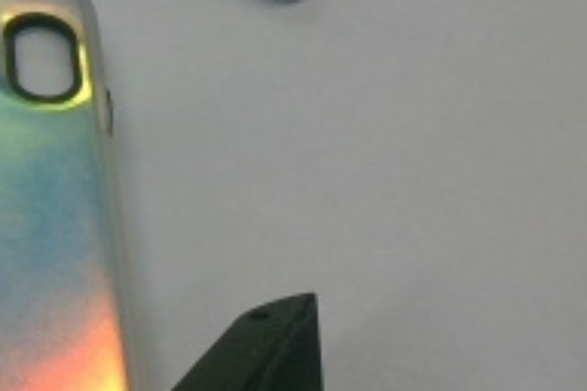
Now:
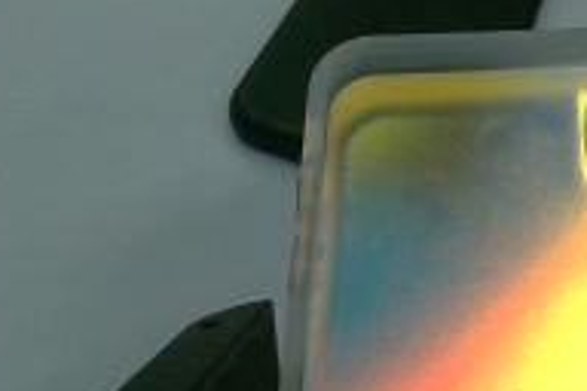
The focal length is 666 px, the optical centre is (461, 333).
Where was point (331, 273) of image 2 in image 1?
out of view
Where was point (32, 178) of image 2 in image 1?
out of view
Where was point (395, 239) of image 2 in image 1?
out of view
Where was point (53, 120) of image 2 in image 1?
out of view
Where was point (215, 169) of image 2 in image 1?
out of view
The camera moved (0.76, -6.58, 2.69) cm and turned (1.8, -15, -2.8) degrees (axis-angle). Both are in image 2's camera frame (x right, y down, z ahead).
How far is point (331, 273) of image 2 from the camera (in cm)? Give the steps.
Same point in image 1: out of view, so can't triangulate
Depth by eye ≈ 9.3 cm
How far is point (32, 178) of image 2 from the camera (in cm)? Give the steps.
Same point in image 1: out of view, so can't triangulate
Depth by eye ≈ 17.8 cm
